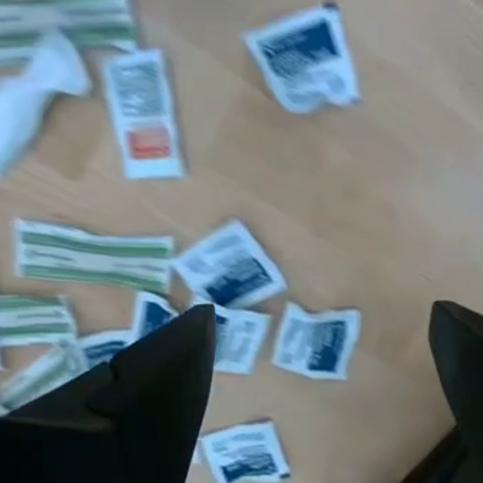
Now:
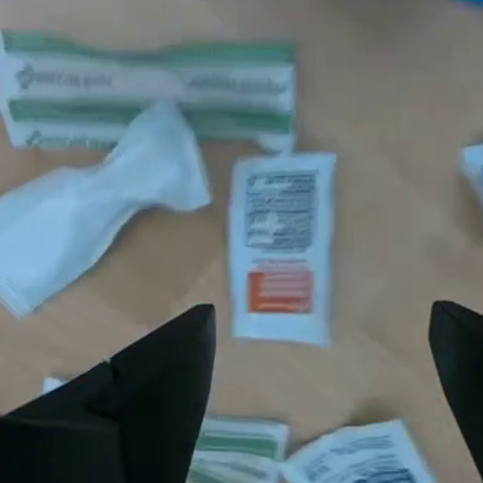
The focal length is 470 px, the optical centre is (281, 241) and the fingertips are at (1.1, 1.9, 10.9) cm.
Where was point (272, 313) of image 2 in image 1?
[147, 158]
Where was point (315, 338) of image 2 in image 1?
[176, 173]
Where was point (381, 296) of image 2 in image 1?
[213, 139]
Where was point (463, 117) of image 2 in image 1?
[239, 11]
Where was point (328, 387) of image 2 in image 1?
[193, 206]
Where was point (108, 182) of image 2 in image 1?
[29, 81]
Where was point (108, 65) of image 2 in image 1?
[16, 8]
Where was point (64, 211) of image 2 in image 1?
[6, 103]
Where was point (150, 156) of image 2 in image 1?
[50, 61]
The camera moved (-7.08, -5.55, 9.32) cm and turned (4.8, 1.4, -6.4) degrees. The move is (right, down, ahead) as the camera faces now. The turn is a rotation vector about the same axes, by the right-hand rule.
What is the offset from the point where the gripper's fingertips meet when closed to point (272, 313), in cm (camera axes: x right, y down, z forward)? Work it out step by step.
Match in image 1: (147, 158)
Lens distortion: small
Without the rotation = (147, 158) rotated by (-4.8, -1.4, 6.4) degrees = (144, 183)
Disparity in y = 183 − 313 = -130 px
Pixels from centre = 183 − 241 = -58 px
Depth = (focal length × move down − pixels from centre × move ahead) ÷ disparity = (470 × (-5.55) − (-58) × 9.32) ÷ (-130) = (-2608.5 − (-540.56)) ÷ (-130) = -2067.94 ÷ (-130) = 15.9 cm
Right of the camera = (x − centre x) × depth ÷ focal length = (272 − 281) × 15.9 ÷ 470 = -0.3 cm
Down from the camera = (y − centre y) × depth ÷ focal length = (313 − 241) × 15.9 ÷ 470 = 2.4 cm
From the fingertips = (right, down, depth) − fingertips = (-0.3, 2.4, 15.9) − (1.1, 1.9, 10.9) = (-1.4, 0.5, 5.0) cm
Between the fingers? no
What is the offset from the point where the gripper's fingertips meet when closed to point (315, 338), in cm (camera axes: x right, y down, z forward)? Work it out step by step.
Match in image 1: (176, 173)
Lens distortion: small
Without the rotation = (176, 173) rotated by (-4.8, -1.4, 6.4) degrees = (171, 201)
Disparity in x = 171 − 315 = -144 px
Pixels from centre = 171 − 281 = -110 px
Depth = (focal length × move right − pixels from centre × move ahead) ÷ disparity = (470 × (-7.08) − (-110) × 9.32) ÷ (-144) = (-3327.6 − (-1025.2)) ÷ (-144) = -2302.4 ÷ (-144) = 16.0 cm
Right of the camera = (x − centre x) × depth ÷ focal length = (315 − 281) × 16.0 ÷ 470 = 1.2 cm
Down from the camera = (y − centre y) × depth ÷ focal length = (338 − 241) × 16.0 ÷ 470 = 3.3 cm
From the fingertips = (right, down, depth) − fingertips = (1.2, 3.3, 16.0) − (1.1, 1.9, 10.9) = (0.1, 1.4, 5.1) cm
Between the fingers? no
